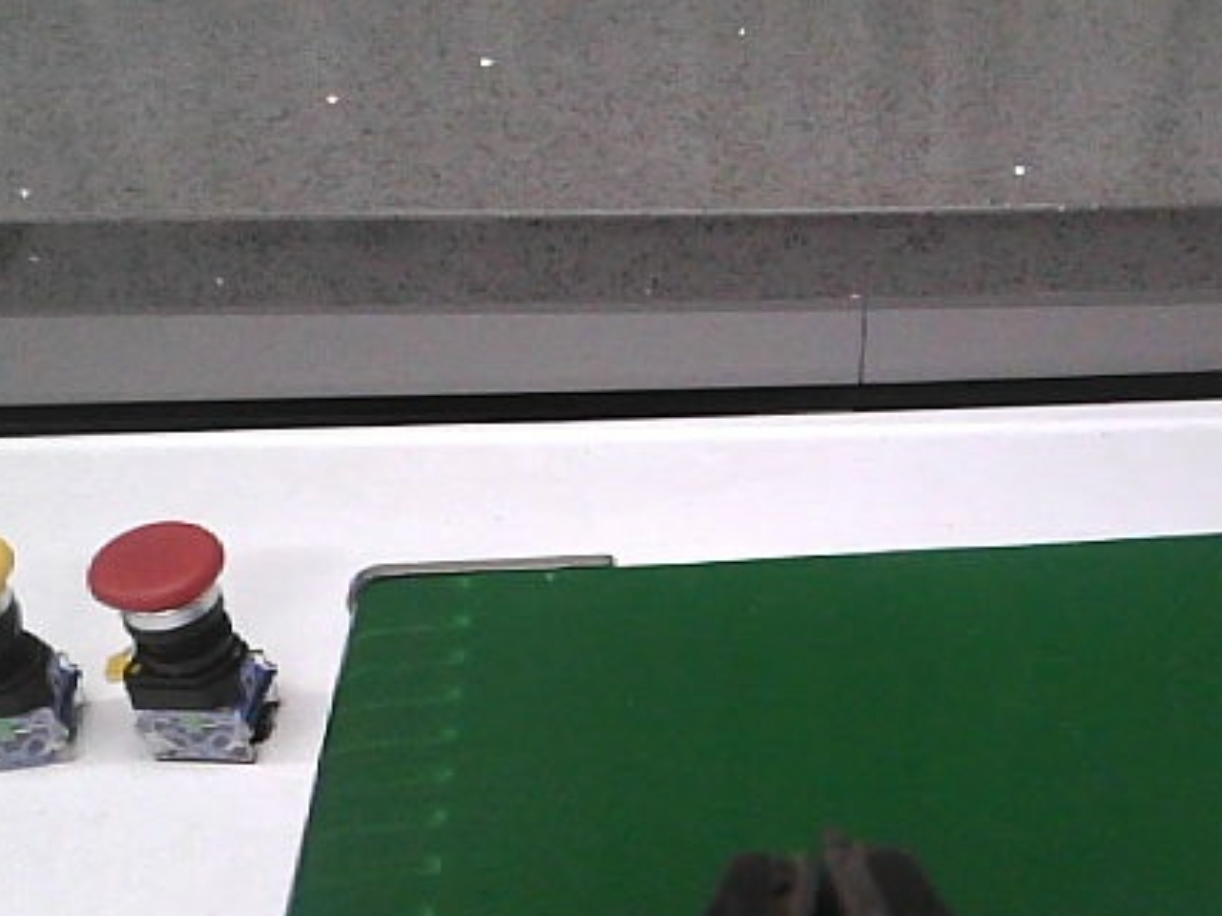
Query: Right or left: which way would the red button need to move to be horizontally centred in the frame?
A. right
B. left
Result: A
Query: Can you confirm whether the red button is wider than 0.06 m?
A. Yes
B. No
Result: B
